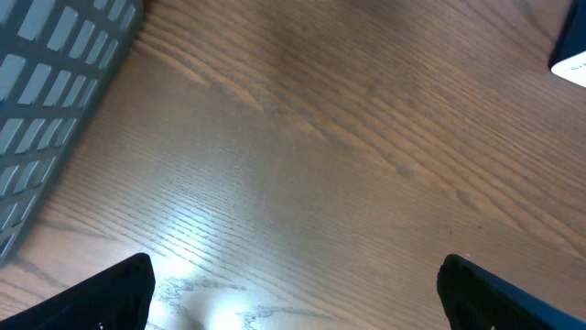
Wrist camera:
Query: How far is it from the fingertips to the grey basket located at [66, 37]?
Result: 8 inches
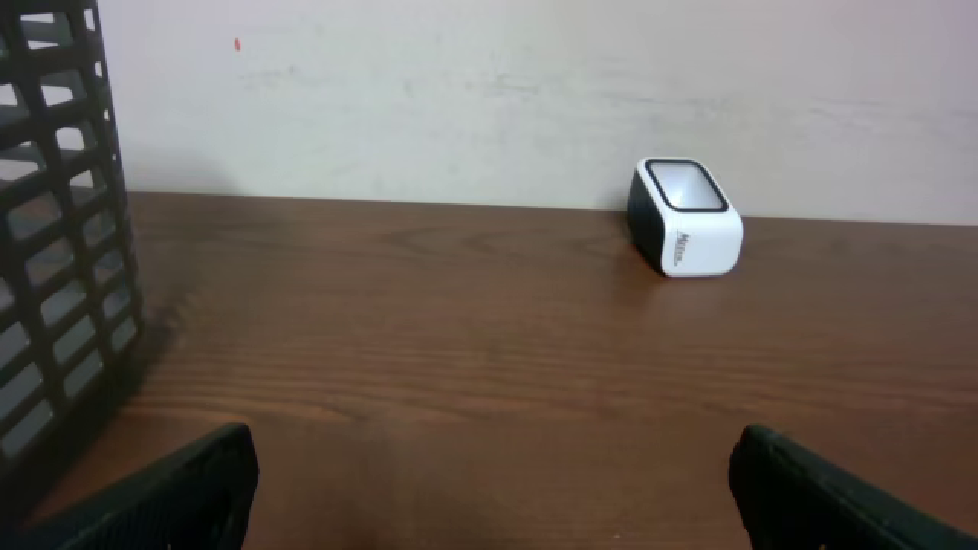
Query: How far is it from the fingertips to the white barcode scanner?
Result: 17 inches
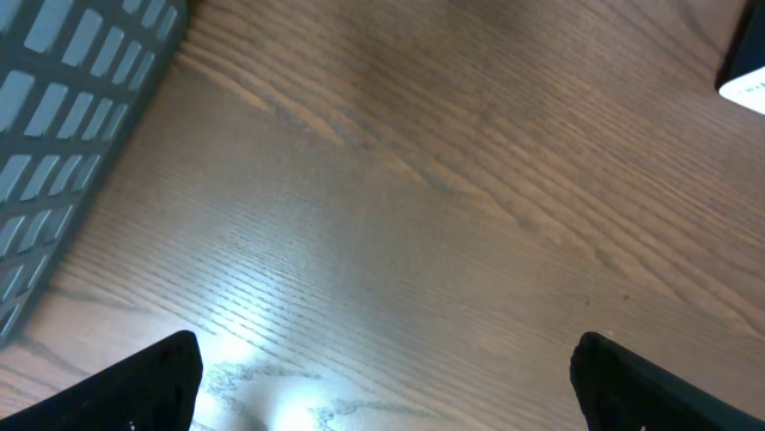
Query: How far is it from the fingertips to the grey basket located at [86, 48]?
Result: 8 inches
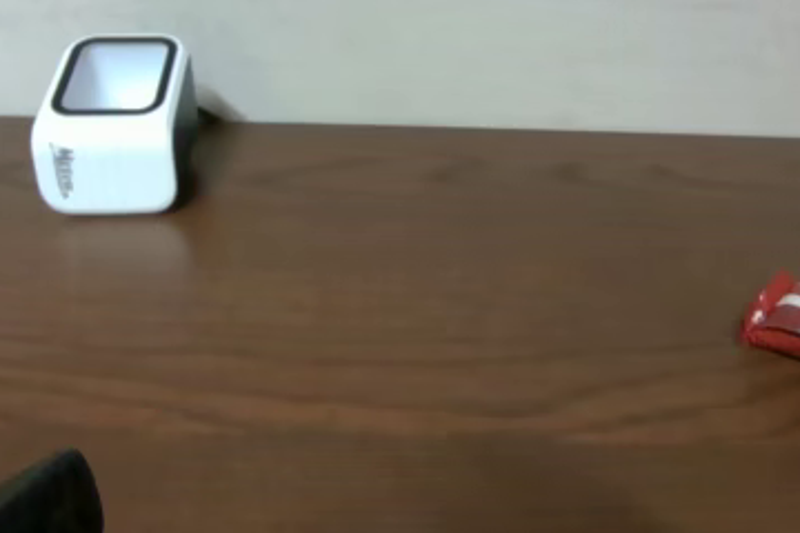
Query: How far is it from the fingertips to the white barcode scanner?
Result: 17 inches
